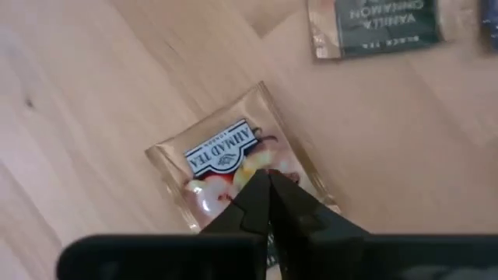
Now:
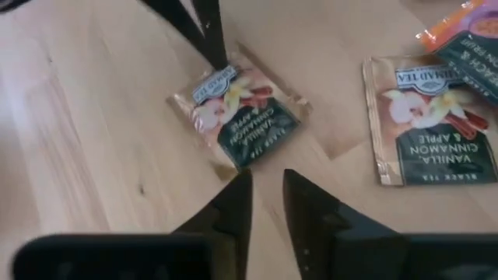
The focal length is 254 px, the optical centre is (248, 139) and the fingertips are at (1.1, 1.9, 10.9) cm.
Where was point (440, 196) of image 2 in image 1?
[380, 66]
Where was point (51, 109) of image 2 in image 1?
out of view
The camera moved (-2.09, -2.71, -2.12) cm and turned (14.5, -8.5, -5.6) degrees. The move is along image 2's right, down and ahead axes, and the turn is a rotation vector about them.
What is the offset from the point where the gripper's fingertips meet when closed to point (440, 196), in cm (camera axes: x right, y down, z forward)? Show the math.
Match in image 1: (380, 66)
Lens distortion: small
Without the rotation = (380, 66) rotated by (-14.5, 8.5, 5.6) degrees = (430, 144)
Disparity in y = 144 − 196 = -52 px
Pixels from centre = 144 − 139 = 5 px
Depth = (focal length × move down − pixels from centre × move ahead) ÷ disparity = (254 × (-2.71) − 5 × (-2.12)) ÷ (-52) = (-688.34 − (-10.6)) ÷ (-52) = -677.74 ÷ (-52) = 13.0 cm
Right of the camera ≈ 10.0 cm
Down from the camera ≈ 3.0 cm
Offset = (right, down, depth) − fingertips = (10.0, 3.0, 13.0) − (1.1, 1.9, 10.9) = (8.9, 1.1, 2.1) cm
Would closing now pinch that exact spot? no
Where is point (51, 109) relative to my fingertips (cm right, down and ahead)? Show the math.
Match in image 1: out of view, so can't triangulate
Depth by eye ≈ 19.9 cm
Right of the camera ≈ -15.6 cm
Down from the camera ≈ -2.4 cm
Offset = (right, down, depth) − fingertips = (-15.6, -2.4, 19.9) − (1.1, 1.9, 10.9) = (-16.7, -4.3, 9.0) cm
Would closing now pinch that exact spot? no
